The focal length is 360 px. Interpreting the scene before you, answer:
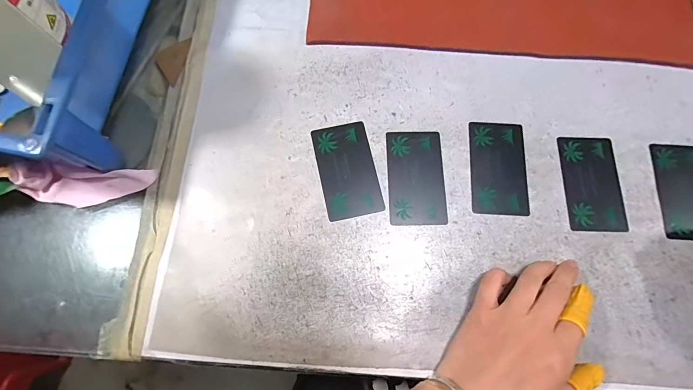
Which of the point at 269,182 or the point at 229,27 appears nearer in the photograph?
the point at 269,182

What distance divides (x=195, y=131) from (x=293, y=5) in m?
0.163

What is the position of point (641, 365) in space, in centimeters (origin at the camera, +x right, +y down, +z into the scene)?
(22.4, 12.9, 27.5)

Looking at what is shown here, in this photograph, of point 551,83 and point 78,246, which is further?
point 551,83

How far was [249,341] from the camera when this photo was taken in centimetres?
27.6

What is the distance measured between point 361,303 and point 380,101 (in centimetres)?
18.4

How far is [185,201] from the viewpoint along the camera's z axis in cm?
31.0

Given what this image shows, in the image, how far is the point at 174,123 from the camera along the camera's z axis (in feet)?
1.087

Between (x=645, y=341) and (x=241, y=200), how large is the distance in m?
0.341

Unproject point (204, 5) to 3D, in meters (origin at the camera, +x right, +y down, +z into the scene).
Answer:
(-0.145, -0.194, 0.369)

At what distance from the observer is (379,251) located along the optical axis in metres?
0.299

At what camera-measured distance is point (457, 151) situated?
12.83 inches

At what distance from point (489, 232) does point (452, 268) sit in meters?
0.044

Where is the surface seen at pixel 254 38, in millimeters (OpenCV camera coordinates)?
(-91, -155, 357)

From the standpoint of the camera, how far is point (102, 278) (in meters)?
0.293

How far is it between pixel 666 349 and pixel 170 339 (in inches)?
15.02

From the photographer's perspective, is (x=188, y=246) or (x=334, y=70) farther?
(x=334, y=70)

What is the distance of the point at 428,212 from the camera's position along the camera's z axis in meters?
0.309

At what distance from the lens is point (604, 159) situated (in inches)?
12.77

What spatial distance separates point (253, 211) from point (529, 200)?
0.237 m

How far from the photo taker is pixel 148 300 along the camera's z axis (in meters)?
0.287
